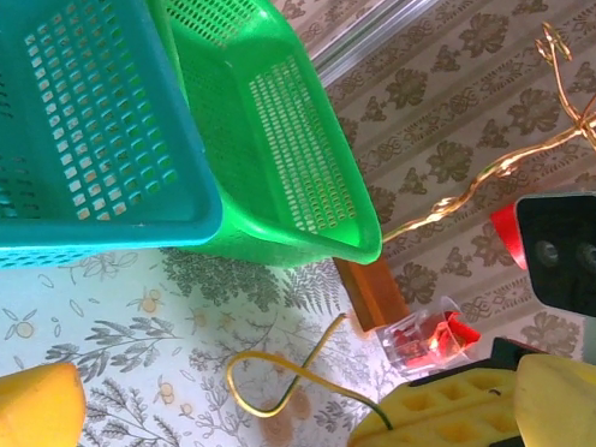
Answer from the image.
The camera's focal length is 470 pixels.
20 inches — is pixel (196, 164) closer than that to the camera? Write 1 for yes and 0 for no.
1
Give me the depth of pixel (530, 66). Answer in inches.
about 25.9 inches
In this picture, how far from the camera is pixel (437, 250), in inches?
about 28.4 inches
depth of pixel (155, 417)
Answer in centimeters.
about 29.6 centimeters
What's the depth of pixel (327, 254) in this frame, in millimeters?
about 390 millimeters
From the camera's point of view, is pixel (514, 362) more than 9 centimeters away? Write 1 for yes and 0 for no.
1
